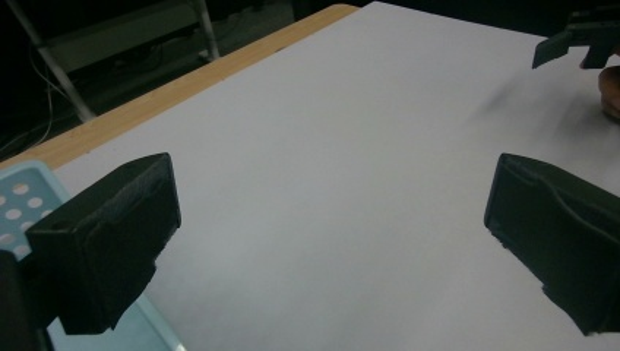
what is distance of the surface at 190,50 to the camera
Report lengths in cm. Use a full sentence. The surface at 190,50 has a depth from the camera of 217.2 centimetres.
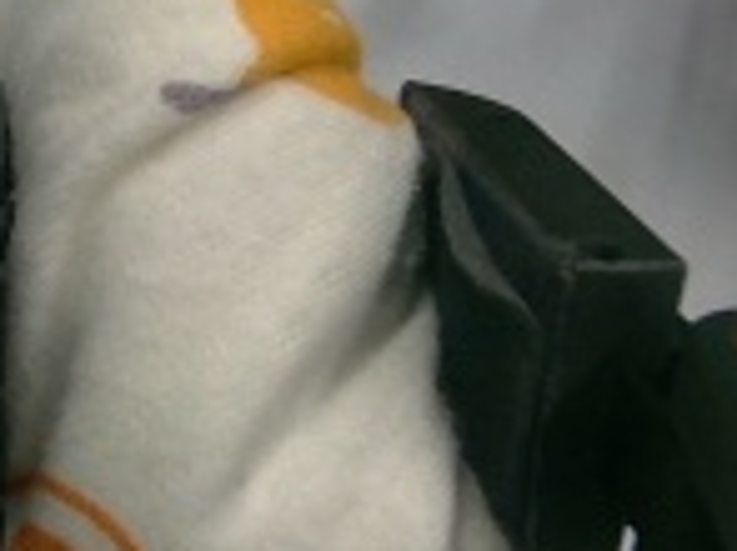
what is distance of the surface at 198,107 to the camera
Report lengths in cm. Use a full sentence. The surface at 198,107 has a depth from the camera of 9.1 centimetres.
